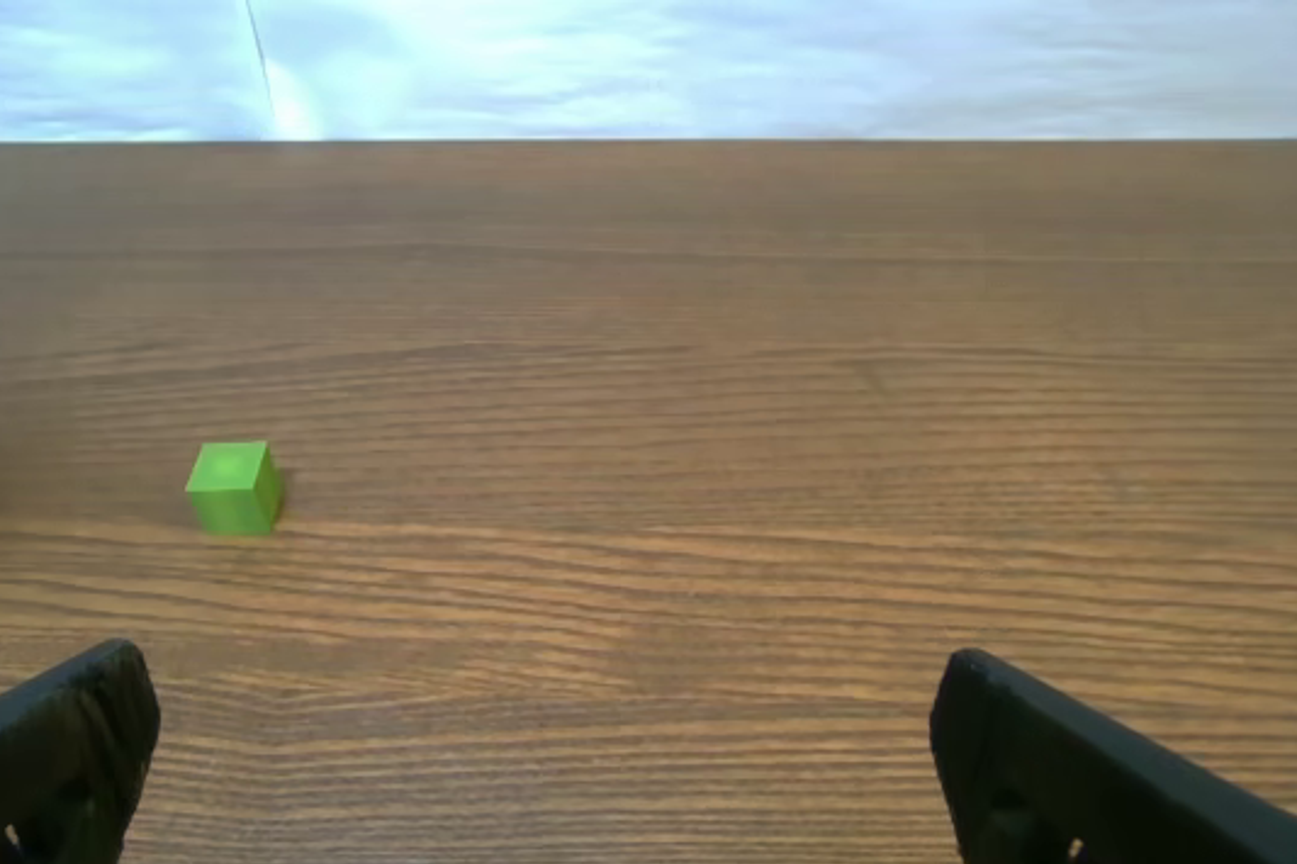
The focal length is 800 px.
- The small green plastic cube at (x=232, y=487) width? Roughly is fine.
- approximately 0.03m
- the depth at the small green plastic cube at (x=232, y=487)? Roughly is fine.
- approximately 0.31m
